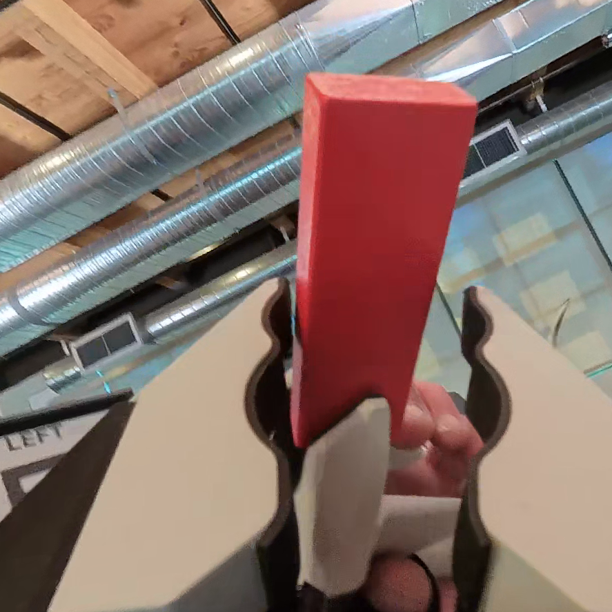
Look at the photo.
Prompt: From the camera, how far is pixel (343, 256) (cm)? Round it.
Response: 11

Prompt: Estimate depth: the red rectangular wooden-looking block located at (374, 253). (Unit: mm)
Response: 113

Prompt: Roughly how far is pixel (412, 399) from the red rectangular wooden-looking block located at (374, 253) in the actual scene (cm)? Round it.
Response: 11

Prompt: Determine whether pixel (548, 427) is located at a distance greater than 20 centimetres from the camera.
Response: No

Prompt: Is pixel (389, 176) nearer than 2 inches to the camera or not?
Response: No

